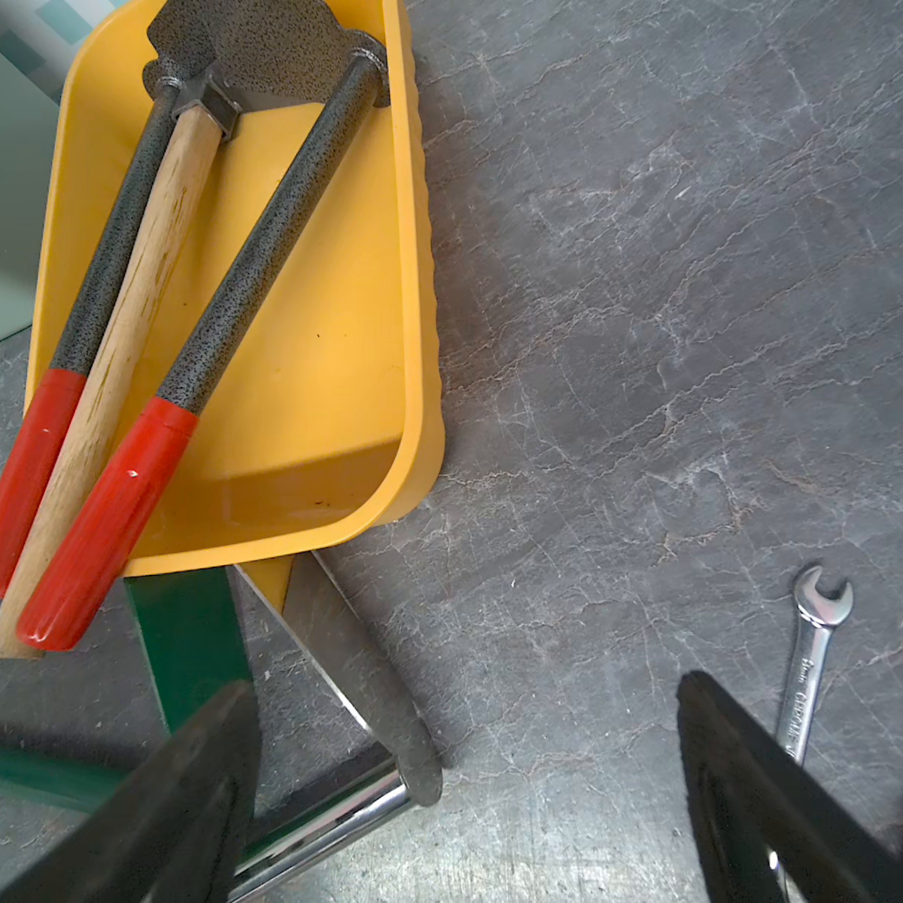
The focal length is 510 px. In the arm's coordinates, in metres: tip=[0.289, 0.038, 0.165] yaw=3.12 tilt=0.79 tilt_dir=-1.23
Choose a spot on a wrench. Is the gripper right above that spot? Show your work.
Wrench: at (812, 649)
Going straight down, the gripper lands at: (576, 642)
Gap right in the picture ≈ 0.095 m
Gap up in the picture ≈ 0.001 m
Picture right, in the arm's axes = (cos(yaw), sin(yaw)) = (cos(3.12), sin(3.12)) = (-1.000, 0.022)
Picture up, in the arm's axes = (-sin(yaw), cos(yaw)) = (-0.022, -1.000)
Move = gap right · picture right + gap up · picture up = 0.095 · (-1.000, 0.022) + 0.001 · (-0.022, -1.000) = (-0.095, 0.001) m
New position = tip + move = (0.289, 0.038) + (-0.095, 0.001) = (0.194, 0.039) m
Length of the move = √((-0.095)² + 0.001²) = 0.095 m
Lined up (within 0.02 m)? 0.095 ≥ 0.02, so no
